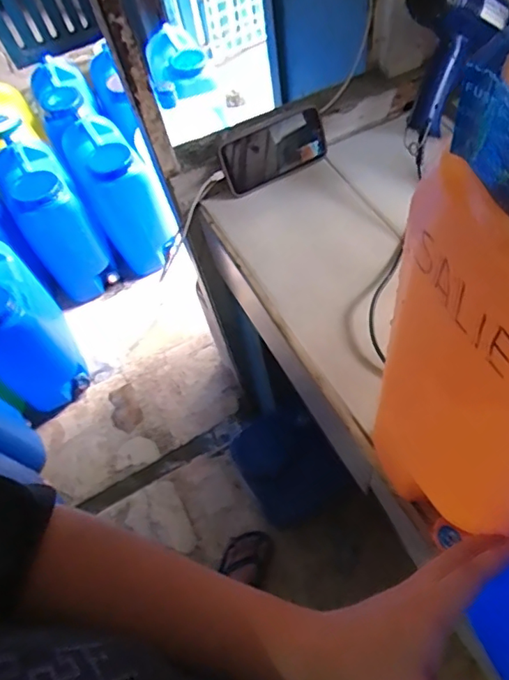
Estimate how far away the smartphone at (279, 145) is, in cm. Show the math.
Edges: (222, 171), (322, 125)
Physical span parallel to the image plane ≈ 16.0 cm
Apparent span = sqrt((322 - 222)^2 + (171 - 125)^2) = 110 px
Focal length ≈ 520 px
Depth = focal length * physical span / apparent span = 520 * 16.0 / 110 = 75.6 cm
